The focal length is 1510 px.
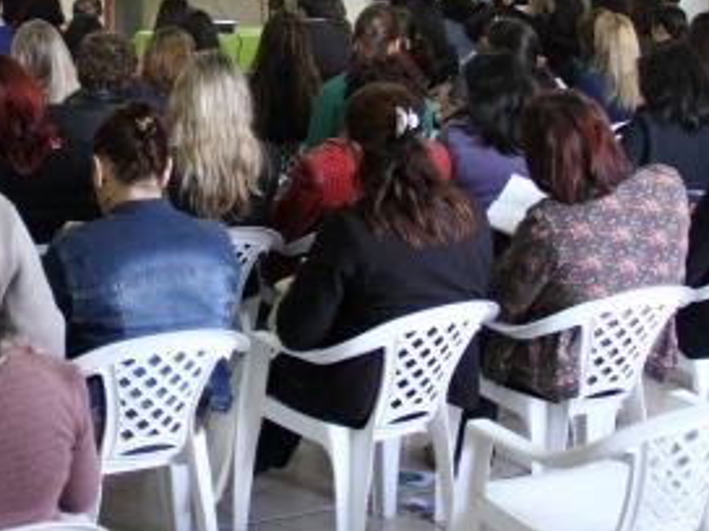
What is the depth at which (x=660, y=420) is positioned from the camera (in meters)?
2.86

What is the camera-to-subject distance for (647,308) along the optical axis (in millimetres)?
3673

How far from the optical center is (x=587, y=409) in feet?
12.3

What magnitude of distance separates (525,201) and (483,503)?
1.22 meters

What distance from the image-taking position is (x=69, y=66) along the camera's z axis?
576cm

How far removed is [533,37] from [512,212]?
2101 millimetres

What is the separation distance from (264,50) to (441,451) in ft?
6.78

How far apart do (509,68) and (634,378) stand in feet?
3.64

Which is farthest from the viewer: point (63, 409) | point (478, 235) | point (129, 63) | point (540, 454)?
point (129, 63)

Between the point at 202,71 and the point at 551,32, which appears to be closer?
the point at 202,71

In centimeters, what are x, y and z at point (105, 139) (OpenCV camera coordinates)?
(-54, -28, 327)

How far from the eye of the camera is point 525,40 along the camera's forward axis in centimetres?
591

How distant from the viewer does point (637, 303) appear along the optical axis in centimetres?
364

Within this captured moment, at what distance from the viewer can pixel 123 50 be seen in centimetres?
517

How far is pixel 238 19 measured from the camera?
591 inches

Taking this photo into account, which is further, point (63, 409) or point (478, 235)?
point (478, 235)

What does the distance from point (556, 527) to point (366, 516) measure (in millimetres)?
993

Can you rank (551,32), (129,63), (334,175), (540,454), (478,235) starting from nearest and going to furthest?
(540,454), (478,235), (334,175), (129,63), (551,32)

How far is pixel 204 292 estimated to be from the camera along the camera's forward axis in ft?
11.2

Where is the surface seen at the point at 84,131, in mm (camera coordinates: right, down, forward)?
(-856, -426, 4742)

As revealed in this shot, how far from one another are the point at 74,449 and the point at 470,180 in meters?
2.32

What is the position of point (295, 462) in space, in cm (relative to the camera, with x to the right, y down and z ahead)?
(-18, 59, 458)

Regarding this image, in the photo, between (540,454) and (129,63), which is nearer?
(540,454)
